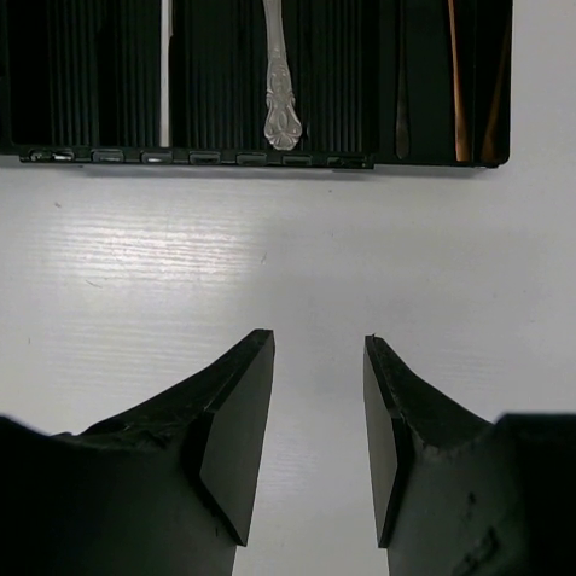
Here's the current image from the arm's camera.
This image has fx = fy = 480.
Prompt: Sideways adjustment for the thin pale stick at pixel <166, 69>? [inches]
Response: 4 in to the left

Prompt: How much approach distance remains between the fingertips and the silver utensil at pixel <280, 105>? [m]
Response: 0.22 m

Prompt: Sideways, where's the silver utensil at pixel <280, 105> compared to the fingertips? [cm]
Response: 3 cm to the left

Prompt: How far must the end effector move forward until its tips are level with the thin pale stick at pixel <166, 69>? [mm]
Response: 225 mm

